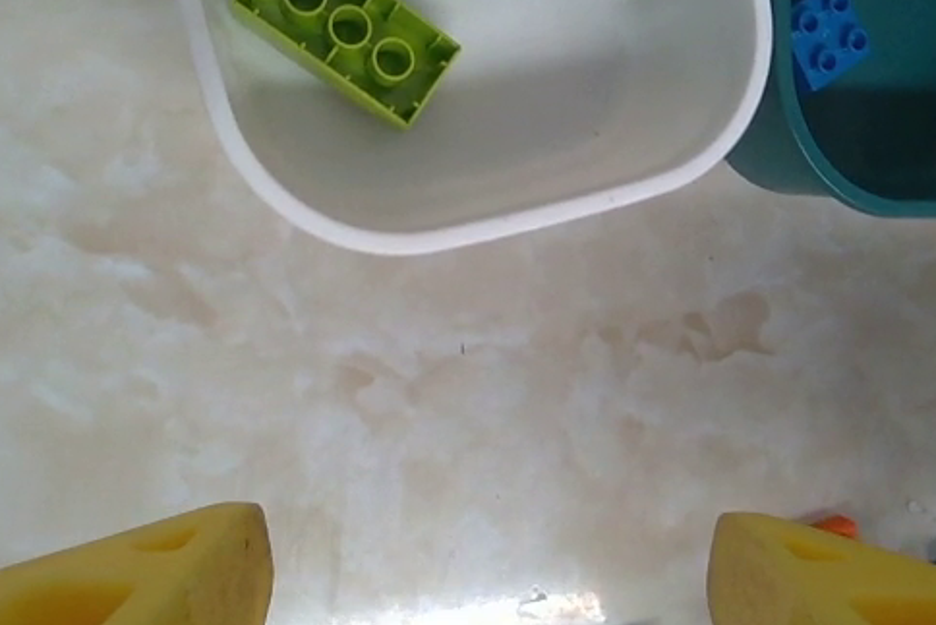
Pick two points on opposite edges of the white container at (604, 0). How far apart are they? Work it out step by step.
Real size ≈ 16.2 cm
Edges: (188, 25), (770, 25)
Size in pixels = 770 − 188 = 582 px
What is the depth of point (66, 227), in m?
0.23
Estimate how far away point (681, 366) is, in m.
0.30
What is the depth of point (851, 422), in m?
0.32
